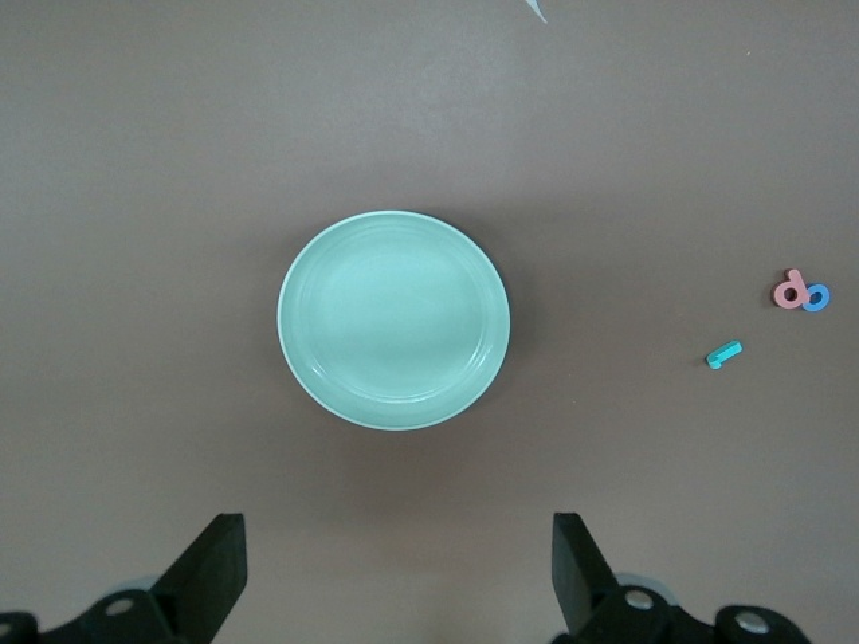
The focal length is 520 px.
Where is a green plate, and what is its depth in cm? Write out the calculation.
Location: (395, 311)
Edge pixels: (278, 320), (509, 320)
Size in pixels = 509 - 278 = 231 px
Actual size ~ 19.6 cm
Distance from the camera = focal length * actual size / size in pixels = 520 * 19.6 / 231 = 44.1 cm
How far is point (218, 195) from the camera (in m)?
0.434
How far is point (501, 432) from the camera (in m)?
0.500
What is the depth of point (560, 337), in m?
0.471
